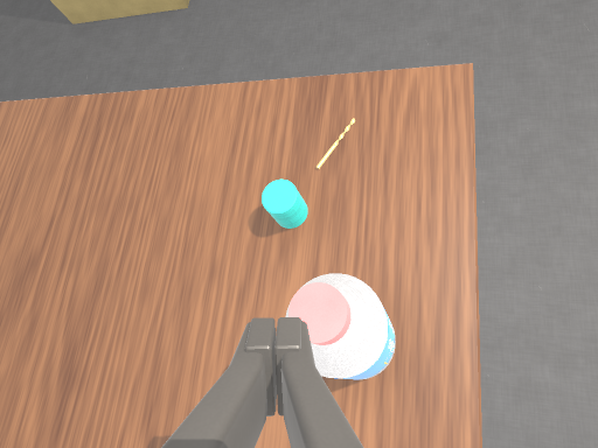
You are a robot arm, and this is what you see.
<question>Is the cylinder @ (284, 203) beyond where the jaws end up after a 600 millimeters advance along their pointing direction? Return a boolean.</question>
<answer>false</answer>
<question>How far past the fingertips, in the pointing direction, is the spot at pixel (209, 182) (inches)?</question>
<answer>12.6 inches</answer>
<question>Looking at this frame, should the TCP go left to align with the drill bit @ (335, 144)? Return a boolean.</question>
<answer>false</answer>
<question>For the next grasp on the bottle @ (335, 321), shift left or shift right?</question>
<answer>right</answer>
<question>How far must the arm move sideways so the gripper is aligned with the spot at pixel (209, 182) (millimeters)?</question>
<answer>91 millimeters left</answer>
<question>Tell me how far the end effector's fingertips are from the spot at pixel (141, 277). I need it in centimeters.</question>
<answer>33.1 centimeters</answer>
